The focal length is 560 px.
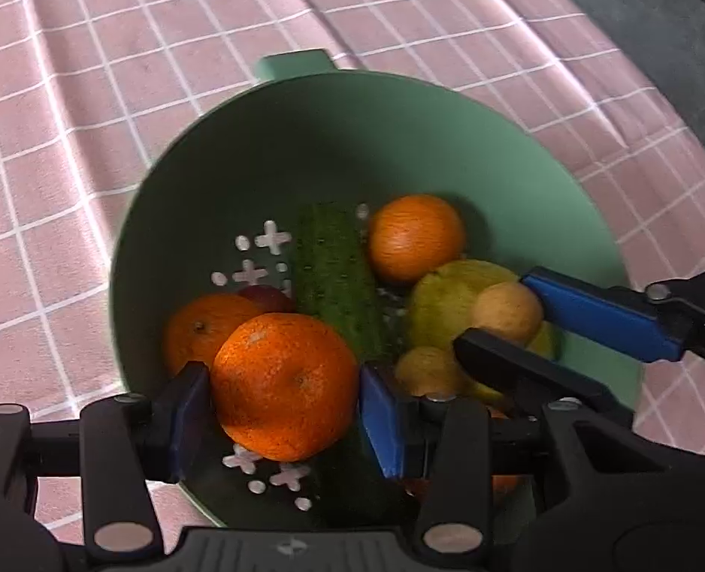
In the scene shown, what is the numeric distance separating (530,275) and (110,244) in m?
0.183

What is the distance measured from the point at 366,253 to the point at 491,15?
0.266 metres

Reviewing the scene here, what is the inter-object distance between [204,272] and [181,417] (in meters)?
0.133

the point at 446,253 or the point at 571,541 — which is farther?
the point at 446,253

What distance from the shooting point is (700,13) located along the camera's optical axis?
1448mm

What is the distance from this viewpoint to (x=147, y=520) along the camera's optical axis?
6.4 cm

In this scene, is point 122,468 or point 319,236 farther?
point 319,236

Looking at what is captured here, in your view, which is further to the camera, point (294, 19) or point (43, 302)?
point (294, 19)

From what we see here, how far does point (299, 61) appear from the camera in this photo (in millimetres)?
213

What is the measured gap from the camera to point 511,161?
0.238 meters

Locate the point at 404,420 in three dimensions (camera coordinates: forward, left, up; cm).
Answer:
(10.8, -1.1, -2.7)

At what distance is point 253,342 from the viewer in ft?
0.469

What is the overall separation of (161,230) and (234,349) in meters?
0.071

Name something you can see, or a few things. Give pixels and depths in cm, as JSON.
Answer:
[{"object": "large orange", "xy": [284, 383], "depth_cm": 13.8}, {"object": "cucumber", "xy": [337, 278], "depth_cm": 22.6}, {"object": "green colander bowl", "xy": [438, 131], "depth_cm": 24.1}, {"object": "yellow-green pear", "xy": [446, 300], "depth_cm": 21.5}]

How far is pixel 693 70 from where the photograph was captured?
4.078 ft

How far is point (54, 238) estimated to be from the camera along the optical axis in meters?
0.240

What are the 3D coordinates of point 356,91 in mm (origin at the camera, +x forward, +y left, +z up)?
(223, -3, 81)

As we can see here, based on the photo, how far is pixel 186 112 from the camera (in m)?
0.288
